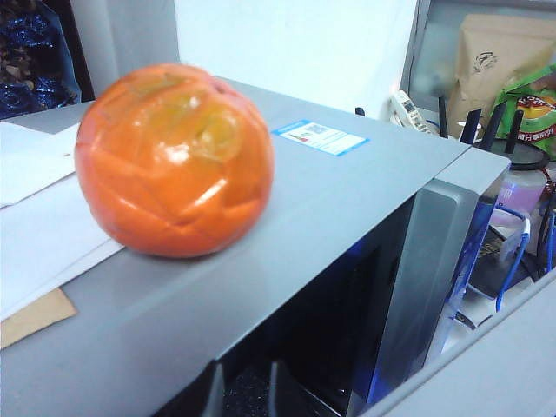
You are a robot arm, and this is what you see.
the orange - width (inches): 3.0
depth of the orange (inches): 5.2
